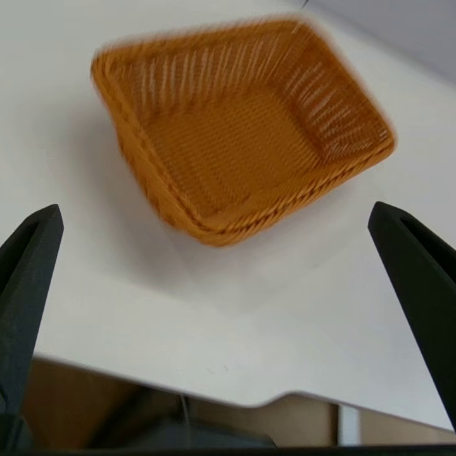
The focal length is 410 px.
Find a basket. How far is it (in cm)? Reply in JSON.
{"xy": [240, 126], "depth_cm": 47.3}
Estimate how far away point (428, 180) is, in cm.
58.5
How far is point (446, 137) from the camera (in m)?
0.644
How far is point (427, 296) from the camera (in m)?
0.096
